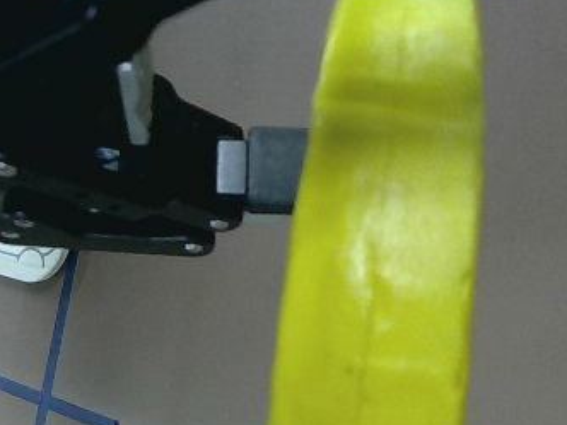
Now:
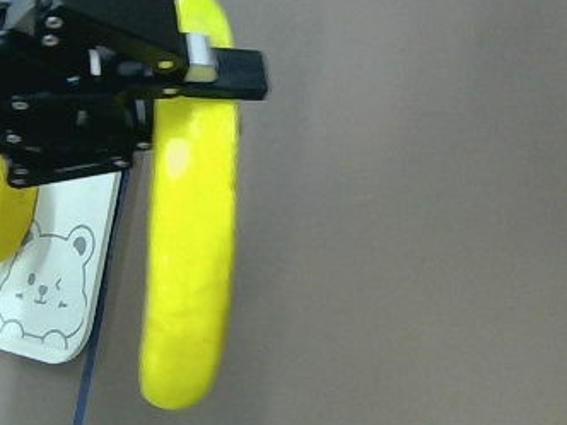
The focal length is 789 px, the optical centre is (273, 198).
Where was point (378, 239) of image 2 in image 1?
hidden
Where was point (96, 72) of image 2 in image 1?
moved
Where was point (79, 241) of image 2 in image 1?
hidden
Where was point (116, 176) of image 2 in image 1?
hidden
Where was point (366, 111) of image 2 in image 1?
hidden
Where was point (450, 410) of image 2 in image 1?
hidden
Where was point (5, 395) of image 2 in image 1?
out of view
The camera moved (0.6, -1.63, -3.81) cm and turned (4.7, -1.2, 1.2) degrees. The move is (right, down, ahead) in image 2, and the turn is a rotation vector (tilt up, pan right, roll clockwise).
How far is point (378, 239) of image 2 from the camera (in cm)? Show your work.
Same point in image 1: hidden, so can't triangulate
Depth ≈ 48.9 cm
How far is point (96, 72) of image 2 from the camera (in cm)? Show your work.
Same point in image 1: it moved, so can't triangulate
Depth ≈ 30.6 cm
